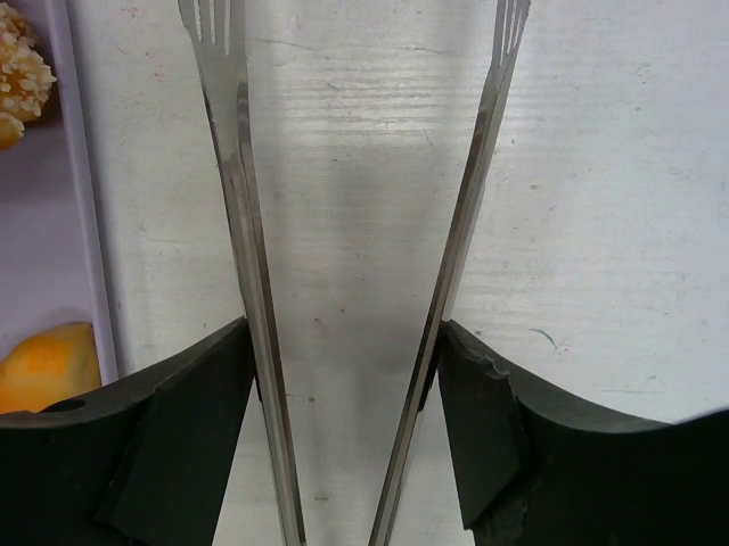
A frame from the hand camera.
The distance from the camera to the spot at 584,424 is 0.065 meters.
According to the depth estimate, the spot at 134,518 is 0.074 meters from the camera.
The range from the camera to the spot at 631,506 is 0.049 meters.
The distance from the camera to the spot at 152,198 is 0.166 meters.
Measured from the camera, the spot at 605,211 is 0.161 meters away.
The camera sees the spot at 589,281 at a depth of 0.168 meters.
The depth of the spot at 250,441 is 0.191 meters.
